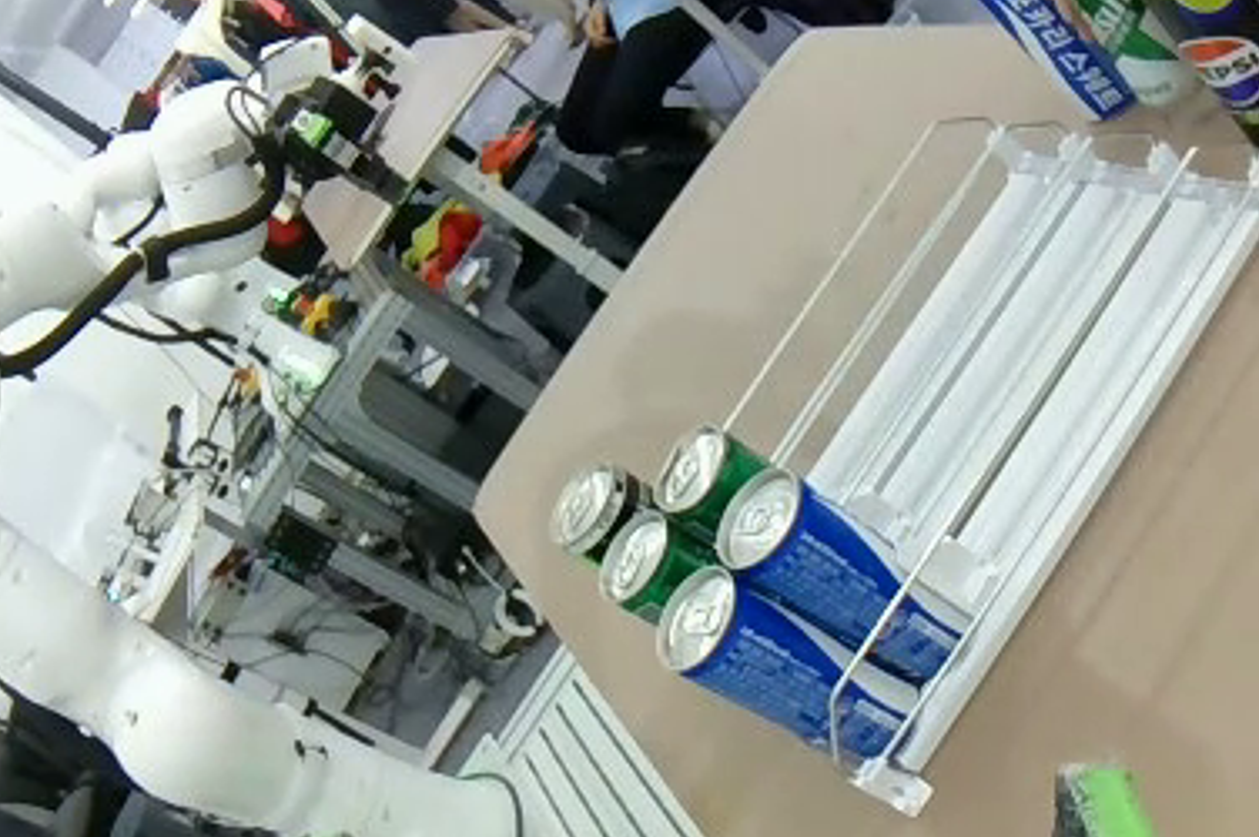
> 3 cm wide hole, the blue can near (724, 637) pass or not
No
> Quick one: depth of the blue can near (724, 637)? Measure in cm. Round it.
~53 cm
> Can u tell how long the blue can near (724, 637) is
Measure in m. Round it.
~0.13 m
